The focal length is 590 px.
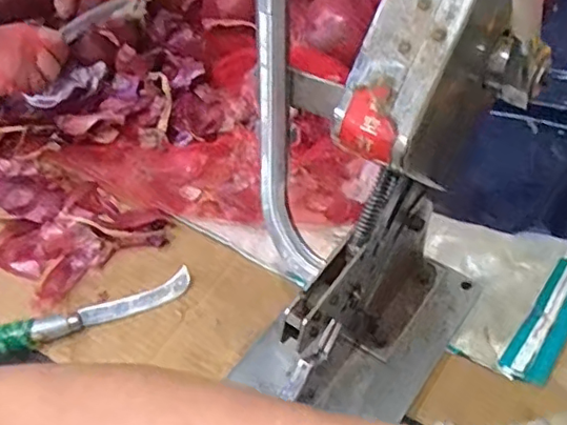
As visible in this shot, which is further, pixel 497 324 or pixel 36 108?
pixel 36 108

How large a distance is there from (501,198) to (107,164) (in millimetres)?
441

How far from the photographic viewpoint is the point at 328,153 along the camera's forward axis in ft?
2.082

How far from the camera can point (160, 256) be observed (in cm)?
62.4

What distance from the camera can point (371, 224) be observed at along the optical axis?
1.362 ft

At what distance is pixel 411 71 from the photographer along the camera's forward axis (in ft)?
1.142

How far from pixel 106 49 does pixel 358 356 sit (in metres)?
0.444

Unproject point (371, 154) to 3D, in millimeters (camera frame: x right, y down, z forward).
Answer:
(55, -37, 370)

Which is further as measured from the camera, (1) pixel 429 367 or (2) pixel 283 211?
(1) pixel 429 367

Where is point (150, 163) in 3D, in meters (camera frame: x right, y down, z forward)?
(-0.148, -0.055, 0.671)

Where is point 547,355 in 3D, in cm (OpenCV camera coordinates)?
(23.7, 12.8, 52.0)

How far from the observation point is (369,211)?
1.354 ft

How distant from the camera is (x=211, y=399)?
0.266 meters

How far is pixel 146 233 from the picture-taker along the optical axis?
628 millimetres

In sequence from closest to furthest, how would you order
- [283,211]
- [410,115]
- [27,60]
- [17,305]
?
[410,115] → [283,211] → [17,305] → [27,60]

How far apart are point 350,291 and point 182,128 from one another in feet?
1.129

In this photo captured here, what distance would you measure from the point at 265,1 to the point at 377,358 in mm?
324

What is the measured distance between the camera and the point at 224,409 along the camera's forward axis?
0.862ft

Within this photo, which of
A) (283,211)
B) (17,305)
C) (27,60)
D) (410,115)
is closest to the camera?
(410,115)

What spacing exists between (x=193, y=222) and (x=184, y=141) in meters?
0.103

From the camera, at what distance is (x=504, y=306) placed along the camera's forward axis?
564 mm

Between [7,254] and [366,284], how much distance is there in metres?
0.363

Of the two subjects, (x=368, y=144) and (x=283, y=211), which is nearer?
(x=368, y=144)
